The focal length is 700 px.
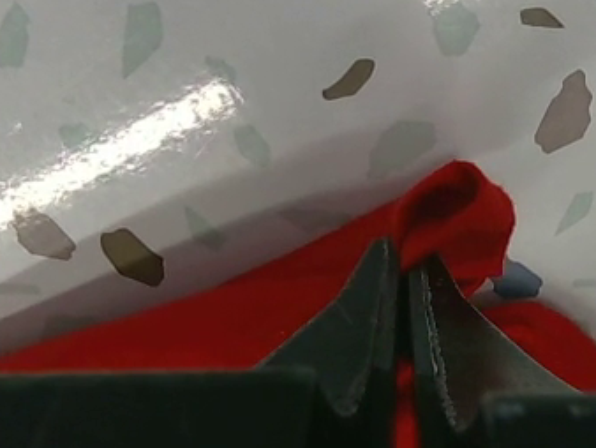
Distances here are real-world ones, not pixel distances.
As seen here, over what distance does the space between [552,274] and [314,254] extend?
0.069m

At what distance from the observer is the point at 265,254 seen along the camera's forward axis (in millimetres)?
189

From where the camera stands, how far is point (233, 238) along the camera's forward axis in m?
0.186

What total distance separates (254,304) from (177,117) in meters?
0.054

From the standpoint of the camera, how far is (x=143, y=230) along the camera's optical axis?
0.184 metres

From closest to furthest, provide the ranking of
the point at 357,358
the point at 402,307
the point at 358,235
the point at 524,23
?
the point at 357,358
the point at 402,307
the point at 524,23
the point at 358,235

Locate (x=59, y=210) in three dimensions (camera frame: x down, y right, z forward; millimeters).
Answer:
(-4, -57, 180)

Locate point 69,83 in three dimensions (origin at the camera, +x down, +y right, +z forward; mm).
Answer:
(-31, -49, 159)

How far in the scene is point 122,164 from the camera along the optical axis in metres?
0.172

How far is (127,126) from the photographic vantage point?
166mm

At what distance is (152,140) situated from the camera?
0.168 metres

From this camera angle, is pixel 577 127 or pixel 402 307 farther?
pixel 577 127

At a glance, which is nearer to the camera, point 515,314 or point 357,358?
point 357,358

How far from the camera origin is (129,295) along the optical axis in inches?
7.78

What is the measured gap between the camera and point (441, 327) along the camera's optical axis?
9.5 centimetres

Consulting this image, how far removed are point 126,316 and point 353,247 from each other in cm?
6.6

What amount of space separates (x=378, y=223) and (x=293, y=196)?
2.3cm

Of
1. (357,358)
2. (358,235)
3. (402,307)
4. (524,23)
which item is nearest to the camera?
(357,358)

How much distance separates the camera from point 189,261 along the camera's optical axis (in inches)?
7.50

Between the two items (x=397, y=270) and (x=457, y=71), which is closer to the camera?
(x=397, y=270)

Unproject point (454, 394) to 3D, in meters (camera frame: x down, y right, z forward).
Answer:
(0.018, 0.016, 0.072)

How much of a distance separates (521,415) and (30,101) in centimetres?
15.2
